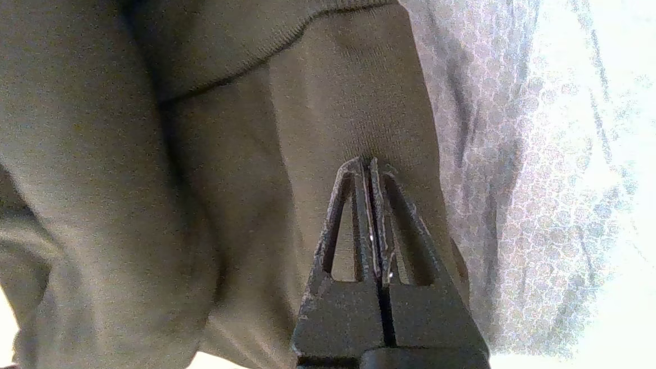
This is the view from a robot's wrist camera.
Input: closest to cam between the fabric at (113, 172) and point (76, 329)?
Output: That would be the fabric at (113, 172).
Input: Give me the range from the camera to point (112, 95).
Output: 13.7 cm, roughly.
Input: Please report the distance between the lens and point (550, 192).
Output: 15.8 cm or so.
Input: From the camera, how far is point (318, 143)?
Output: Around 13.4 cm.
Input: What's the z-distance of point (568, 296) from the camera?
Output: About 16.9 cm.
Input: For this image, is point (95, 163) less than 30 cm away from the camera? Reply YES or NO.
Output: YES
